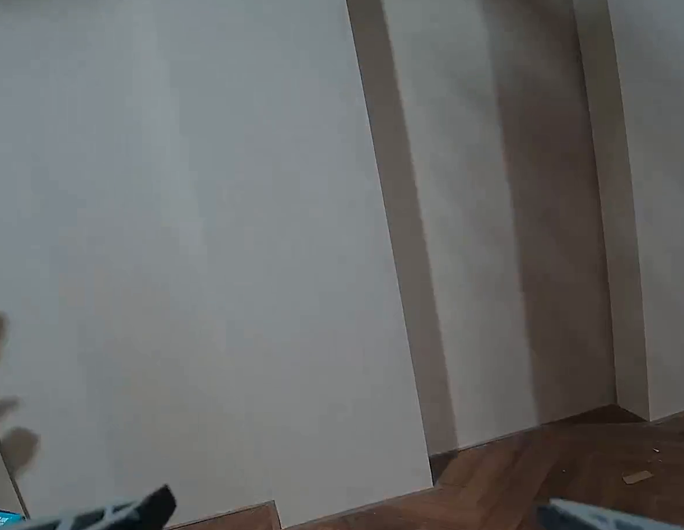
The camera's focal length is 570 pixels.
Prompt: Distance from camera to pixel [477, 143] minus distance to pixel [297, 529]: what is it?
Response: Roughly 25 centimetres.

Prompt: For this image, determine the depth of pixel [563, 339].
Response: Roughly 193 centimetres.

Prompt: How far is pixel [166, 432] from me, looking through this camera?
Response: Roughly 172 centimetres.

